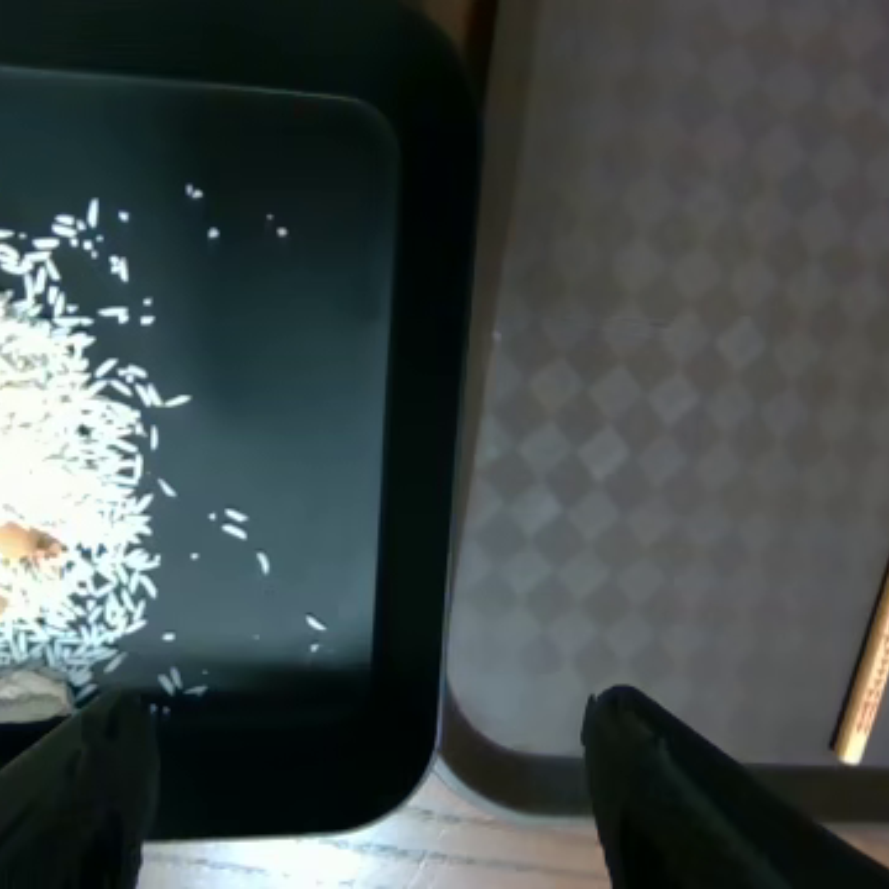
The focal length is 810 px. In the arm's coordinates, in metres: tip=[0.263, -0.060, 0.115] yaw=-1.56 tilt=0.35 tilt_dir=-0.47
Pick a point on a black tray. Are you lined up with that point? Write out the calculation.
Black tray: pixel (290, 102)
Where the gripper would land: (284, 507)
Error right in the image ≈ 0.001 m
Error up in the image ≈ 0.102 m
Image right, in the arm's axes = (cos(yaw), sin(yaw)) = (cos(-1.56), sin(-1.56)) = (0.011, -1.000)
Image up, in the arm's axes = (-sin(yaw), cos(yaw)) = (1.000, 0.011)
Move = error right × image right + error up × image up = 0.001 × (0.011, -1.000) + 0.102 × (1.000, 0.011) = (0.102, 0.000) m
New position = tip + move = (0.263, -0.060) + (0.102, 0.000) = (0.365, -0.060) m
Length of the move = √(0.102² + 0.000²) = 0.102 m
Lined up (within 0.02 m)? 0.102 ≥ 0.02, so no
